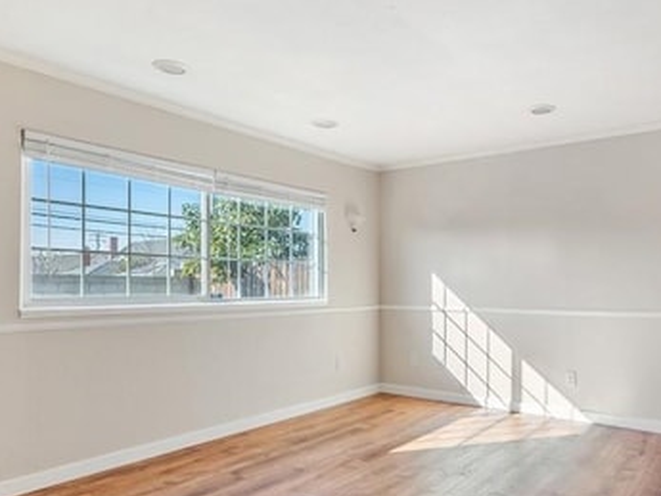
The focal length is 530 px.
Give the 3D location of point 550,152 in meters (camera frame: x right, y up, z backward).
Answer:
(1.88, 0.81, -4.26)

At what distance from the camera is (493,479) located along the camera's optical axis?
112 inches

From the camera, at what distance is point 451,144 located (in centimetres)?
455

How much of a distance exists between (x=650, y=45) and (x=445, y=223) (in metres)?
2.62

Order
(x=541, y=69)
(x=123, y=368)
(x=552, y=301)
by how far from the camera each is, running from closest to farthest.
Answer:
(x=541, y=69) → (x=123, y=368) → (x=552, y=301)

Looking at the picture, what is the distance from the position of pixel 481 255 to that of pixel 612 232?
118cm

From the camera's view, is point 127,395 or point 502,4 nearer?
point 502,4

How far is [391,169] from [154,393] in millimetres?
3026

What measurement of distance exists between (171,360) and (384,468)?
161 centimetres

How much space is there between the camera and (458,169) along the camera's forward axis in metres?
4.87

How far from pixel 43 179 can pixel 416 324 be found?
3.19 m

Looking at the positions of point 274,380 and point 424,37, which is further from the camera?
point 274,380

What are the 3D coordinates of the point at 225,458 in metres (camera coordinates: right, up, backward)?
(-0.65, -1.37, -3.50)

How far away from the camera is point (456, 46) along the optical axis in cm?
268

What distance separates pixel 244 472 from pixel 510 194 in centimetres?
306

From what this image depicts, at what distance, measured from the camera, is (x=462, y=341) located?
4.75m

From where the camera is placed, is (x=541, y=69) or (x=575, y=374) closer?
(x=541, y=69)

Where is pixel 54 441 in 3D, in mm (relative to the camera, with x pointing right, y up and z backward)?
(-1501, -1100, -3234)

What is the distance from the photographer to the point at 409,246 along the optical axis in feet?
17.1

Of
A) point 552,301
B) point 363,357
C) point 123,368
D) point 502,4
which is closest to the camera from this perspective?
point 502,4

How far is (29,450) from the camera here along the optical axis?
314 cm

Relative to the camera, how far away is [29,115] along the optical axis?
10.8ft

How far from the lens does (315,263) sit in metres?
4.90
